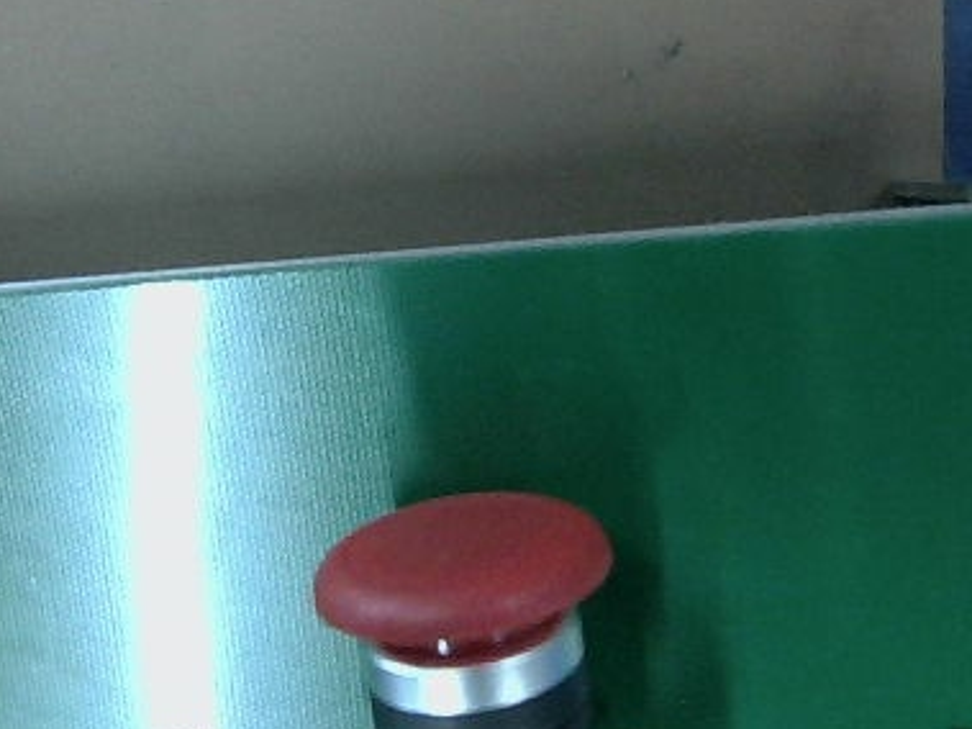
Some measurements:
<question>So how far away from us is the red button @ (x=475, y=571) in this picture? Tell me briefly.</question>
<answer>Roughly 15.3 cm from the viewpoint.</answer>
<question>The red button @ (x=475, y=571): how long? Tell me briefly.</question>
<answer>It measures roughly 3.8 cm.</answer>
